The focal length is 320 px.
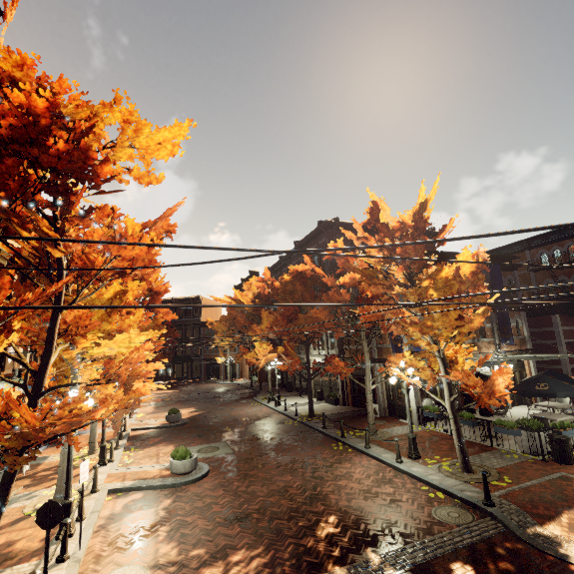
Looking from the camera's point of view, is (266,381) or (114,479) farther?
(266,381)

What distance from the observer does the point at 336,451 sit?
14.2 metres

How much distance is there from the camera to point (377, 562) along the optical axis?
22.6 feet

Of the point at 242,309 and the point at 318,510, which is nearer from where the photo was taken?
the point at 318,510

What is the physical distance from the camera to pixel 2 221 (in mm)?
5742

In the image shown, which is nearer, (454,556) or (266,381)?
(454,556)

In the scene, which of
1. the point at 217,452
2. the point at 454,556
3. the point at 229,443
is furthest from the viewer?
the point at 229,443

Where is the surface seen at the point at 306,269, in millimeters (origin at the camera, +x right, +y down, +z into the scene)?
(1132, -1016, 18373)

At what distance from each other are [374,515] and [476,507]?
280 centimetres

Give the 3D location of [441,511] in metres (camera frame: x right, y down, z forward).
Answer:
(4.23, 6.17, 8.80)

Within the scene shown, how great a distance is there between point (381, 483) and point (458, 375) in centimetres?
449

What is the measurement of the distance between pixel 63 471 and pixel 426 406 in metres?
15.7

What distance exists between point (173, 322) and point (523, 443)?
52.7m

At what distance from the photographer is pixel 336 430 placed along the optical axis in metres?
17.1

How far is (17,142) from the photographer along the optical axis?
526 centimetres

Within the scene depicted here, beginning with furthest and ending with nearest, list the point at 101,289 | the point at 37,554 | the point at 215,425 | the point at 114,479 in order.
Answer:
1. the point at 215,425
2. the point at 114,479
3. the point at 101,289
4. the point at 37,554

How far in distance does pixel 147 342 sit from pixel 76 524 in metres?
6.69

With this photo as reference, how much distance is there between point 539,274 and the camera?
89.2 feet

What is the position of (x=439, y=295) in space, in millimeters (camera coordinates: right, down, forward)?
(4948, 301, 10456)

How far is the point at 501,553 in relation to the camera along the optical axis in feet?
23.0

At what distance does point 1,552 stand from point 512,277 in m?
28.0

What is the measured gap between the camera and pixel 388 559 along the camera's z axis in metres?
6.97

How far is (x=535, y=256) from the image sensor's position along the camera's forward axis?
27491mm
